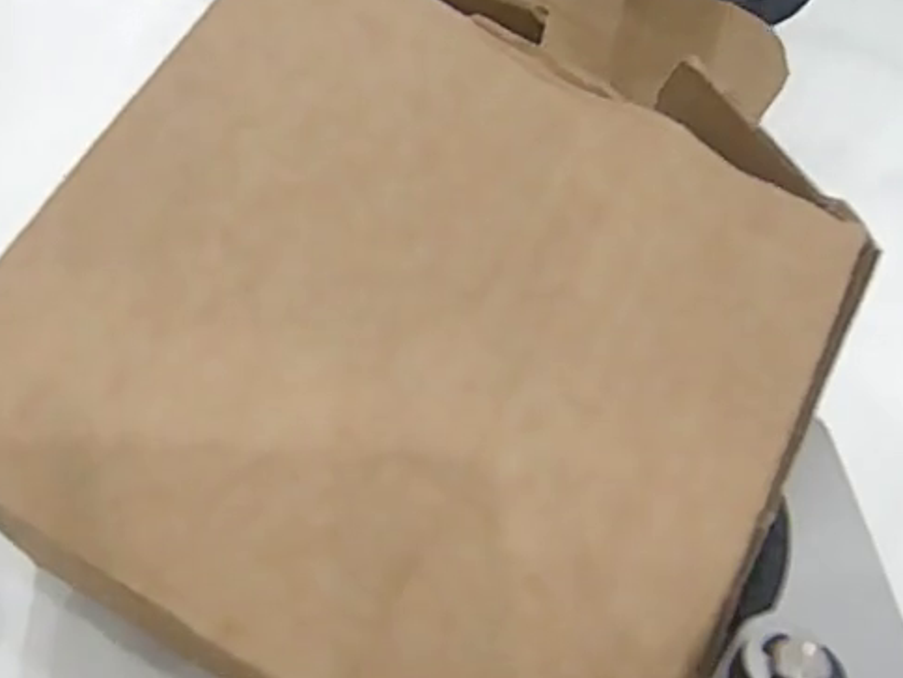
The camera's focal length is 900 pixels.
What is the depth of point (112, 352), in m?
0.087
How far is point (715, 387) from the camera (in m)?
0.095
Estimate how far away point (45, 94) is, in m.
0.190
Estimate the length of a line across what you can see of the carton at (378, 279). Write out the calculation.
Actual span ≈ 8.2 cm
Edge pixels: (118, 116), (767, 524)
Span in pixels = √((767 − 118)² + (524 − 116)²) = 767 px
